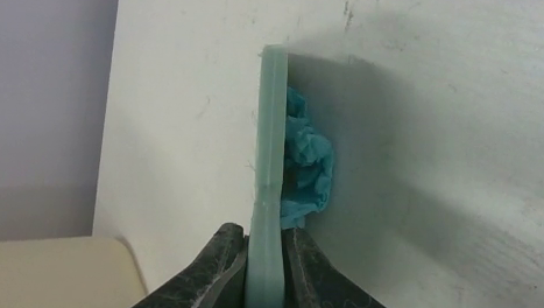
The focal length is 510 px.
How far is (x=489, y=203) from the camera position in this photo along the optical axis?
0.18 meters

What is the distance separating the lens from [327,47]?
0.24m

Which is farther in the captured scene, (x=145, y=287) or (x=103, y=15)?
(x=103, y=15)

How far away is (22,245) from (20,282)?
0.04 meters

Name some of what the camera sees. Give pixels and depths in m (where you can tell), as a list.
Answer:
- teal hand brush (268, 160)
- teal paper scrap (311, 166): 0.235 m

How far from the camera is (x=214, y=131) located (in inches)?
13.12

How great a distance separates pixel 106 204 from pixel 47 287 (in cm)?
13.0

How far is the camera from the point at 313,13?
0.826ft

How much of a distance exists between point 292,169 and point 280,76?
2.46 inches

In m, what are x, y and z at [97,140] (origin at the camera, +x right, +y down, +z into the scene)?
(-0.192, -0.015, 0.557)

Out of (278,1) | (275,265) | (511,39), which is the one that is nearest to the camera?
(275,265)

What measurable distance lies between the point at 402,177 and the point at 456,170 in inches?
1.01

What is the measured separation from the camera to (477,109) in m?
0.18

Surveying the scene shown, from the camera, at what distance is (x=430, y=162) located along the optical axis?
0.20 m

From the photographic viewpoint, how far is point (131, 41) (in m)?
0.45

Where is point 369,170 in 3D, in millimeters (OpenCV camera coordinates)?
(44, 8, 225)

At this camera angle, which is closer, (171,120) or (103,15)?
(171,120)

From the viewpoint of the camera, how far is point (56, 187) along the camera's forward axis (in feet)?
1.82
